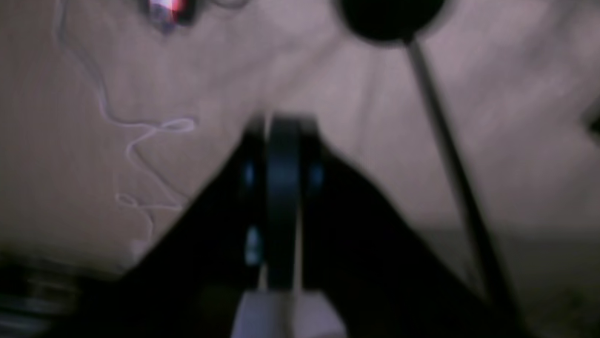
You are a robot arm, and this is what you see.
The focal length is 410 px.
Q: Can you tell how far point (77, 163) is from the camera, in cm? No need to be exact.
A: Around 43 cm.
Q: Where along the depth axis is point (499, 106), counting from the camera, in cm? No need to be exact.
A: It's about 39 cm away.
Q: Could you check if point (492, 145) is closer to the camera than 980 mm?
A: Yes.
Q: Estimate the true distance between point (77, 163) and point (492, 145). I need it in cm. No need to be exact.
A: It's about 43 cm.
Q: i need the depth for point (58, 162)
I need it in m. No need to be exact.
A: I'd estimate 0.43 m.
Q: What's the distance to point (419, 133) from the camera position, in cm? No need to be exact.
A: I'd estimate 41 cm.
